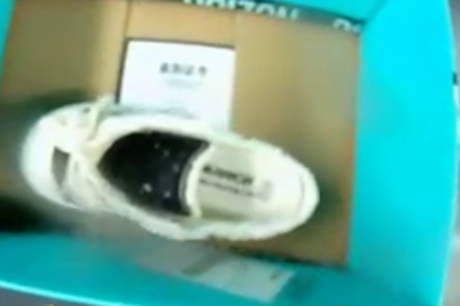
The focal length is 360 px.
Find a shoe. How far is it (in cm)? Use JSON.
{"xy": [187, 178], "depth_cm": 28.3}
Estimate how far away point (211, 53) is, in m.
0.345
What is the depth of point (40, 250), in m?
0.269
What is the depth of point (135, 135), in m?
0.280
